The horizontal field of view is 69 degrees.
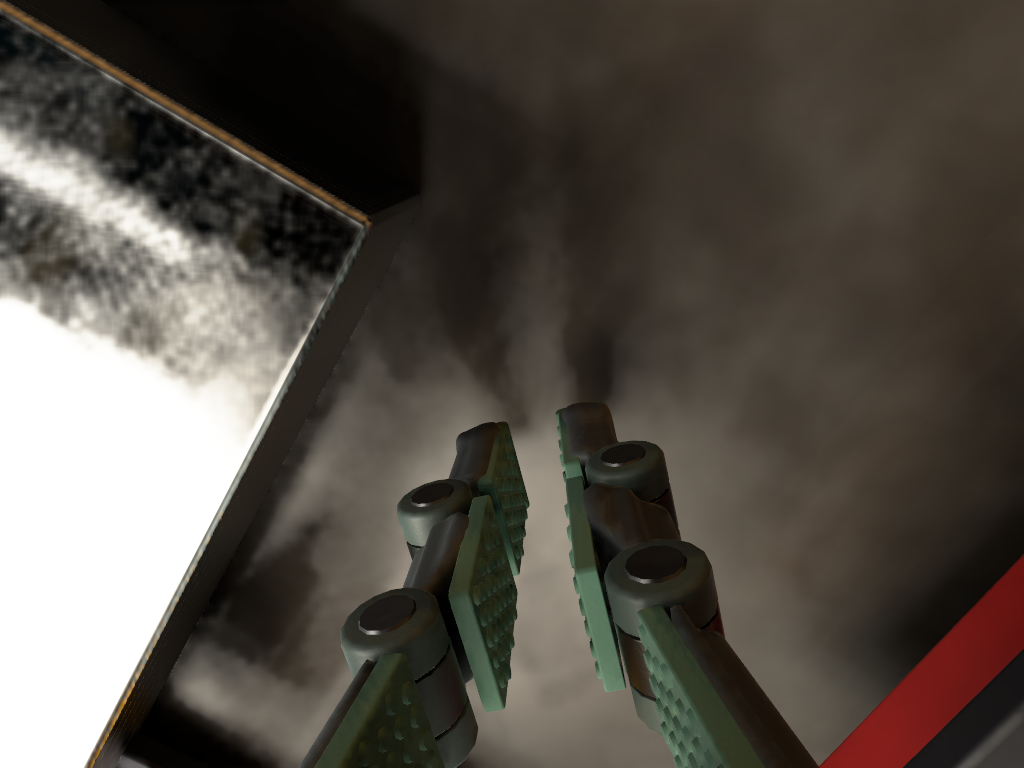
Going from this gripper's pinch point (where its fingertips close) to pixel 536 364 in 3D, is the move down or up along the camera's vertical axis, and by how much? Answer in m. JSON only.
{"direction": "up", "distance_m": 0.030}

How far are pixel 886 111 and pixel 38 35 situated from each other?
0.180 meters

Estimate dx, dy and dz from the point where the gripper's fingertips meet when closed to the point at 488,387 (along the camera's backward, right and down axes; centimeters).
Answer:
(-3.6, -1.3, -2.4)

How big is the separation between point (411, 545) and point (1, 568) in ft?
0.303

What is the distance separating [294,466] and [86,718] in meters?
0.079

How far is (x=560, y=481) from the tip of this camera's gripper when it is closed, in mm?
45

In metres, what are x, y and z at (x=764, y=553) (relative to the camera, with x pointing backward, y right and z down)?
(-0.219, 0.075, 0.050)

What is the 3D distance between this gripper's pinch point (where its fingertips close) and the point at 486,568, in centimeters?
4.3

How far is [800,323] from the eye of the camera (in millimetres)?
197

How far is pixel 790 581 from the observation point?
22.2 cm

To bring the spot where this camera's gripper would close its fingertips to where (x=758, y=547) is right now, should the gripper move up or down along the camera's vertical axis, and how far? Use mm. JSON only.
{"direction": "down", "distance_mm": 23}

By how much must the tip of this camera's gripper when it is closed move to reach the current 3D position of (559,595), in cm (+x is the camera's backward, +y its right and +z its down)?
(-5.7, 0.8, 4.0)

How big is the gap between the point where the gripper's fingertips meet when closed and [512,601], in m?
0.030

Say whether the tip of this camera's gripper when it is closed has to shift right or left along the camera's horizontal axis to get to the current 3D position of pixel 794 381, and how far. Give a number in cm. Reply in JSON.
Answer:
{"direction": "right", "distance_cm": 7.0}

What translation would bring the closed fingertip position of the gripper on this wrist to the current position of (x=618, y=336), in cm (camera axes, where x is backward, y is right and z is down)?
(-3.0, 2.2, -3.8)

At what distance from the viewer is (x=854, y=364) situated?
0.200 metres

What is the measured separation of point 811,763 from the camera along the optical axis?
0.268ft

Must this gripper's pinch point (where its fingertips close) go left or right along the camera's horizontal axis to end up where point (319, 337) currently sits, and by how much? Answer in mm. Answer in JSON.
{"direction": "left", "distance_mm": 45}

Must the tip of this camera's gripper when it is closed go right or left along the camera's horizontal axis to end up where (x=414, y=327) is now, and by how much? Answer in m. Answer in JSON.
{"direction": "left", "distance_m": 0.034}

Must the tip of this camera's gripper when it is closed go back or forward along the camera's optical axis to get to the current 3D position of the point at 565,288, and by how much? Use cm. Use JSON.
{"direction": "forward", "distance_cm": 2.7}
